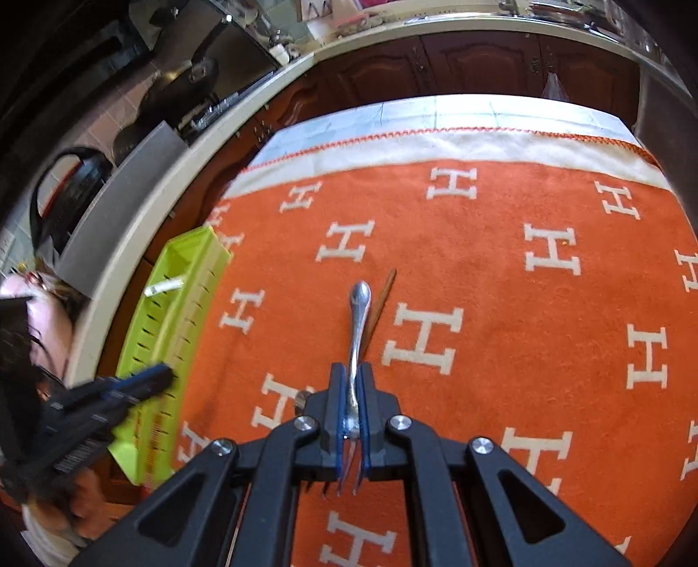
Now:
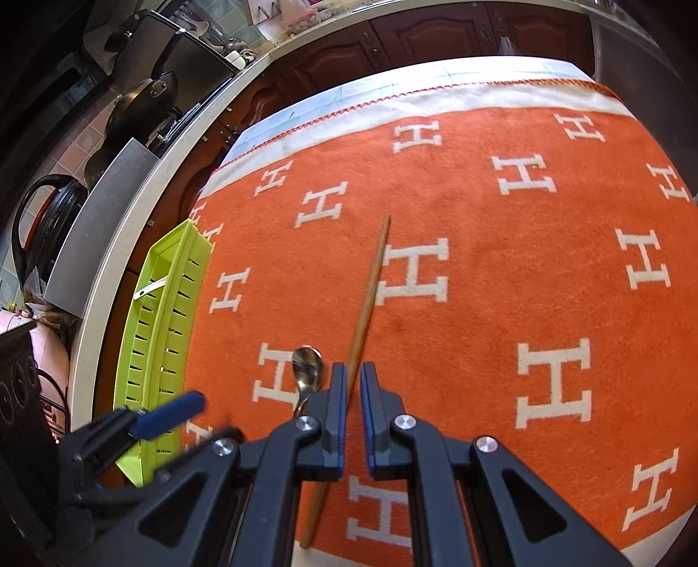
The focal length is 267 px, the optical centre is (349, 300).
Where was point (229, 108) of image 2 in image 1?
[267, 105]
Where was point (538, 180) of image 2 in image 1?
[565, 259]
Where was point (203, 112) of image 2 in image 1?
[239, 106]
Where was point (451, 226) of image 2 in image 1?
[470, 296]
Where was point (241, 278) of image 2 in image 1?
[255, 300]
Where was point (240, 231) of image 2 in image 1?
[260, 248]
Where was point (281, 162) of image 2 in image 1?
[310, 181]
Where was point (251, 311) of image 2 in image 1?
[261, 337]
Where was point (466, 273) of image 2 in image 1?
[474, 350]
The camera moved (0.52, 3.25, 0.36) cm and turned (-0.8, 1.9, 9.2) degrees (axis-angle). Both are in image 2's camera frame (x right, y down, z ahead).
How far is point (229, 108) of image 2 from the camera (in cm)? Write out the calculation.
Same point in image 1: (267, 105)
Lens distortion: too large to triangulate
Depth by eye ~ 49.3 cm
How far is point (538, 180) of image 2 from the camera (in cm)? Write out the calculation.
Same point in image 1: (565, 259)
Lens distortion: too large to triangulate
Depth by eye ~ 14.6 cm
